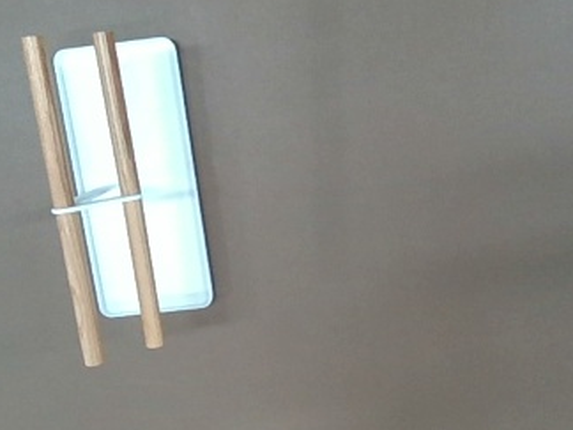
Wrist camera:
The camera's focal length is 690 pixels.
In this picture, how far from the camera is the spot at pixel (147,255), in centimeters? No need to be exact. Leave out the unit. 54
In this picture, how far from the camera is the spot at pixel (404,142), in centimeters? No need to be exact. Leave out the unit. 61
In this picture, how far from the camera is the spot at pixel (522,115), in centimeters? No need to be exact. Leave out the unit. 60
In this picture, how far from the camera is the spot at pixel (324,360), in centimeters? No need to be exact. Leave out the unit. 64
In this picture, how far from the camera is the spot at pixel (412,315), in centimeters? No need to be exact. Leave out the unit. 63
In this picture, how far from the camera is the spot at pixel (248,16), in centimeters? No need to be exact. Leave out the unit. 60
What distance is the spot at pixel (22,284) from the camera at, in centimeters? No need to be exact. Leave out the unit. 65
